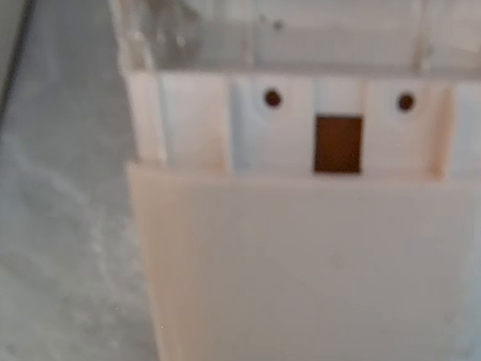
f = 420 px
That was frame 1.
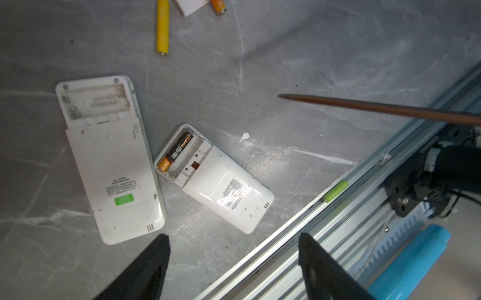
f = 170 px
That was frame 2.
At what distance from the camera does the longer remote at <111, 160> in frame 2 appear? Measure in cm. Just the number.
14.7
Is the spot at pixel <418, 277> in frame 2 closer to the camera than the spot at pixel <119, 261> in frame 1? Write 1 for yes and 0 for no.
0
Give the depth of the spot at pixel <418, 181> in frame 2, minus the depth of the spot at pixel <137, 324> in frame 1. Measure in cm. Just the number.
18.0
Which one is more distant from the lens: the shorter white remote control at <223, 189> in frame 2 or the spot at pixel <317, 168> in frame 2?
spot at pixel <317, 168> in frame 2
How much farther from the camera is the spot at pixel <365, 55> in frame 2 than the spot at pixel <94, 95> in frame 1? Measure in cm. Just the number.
15.7
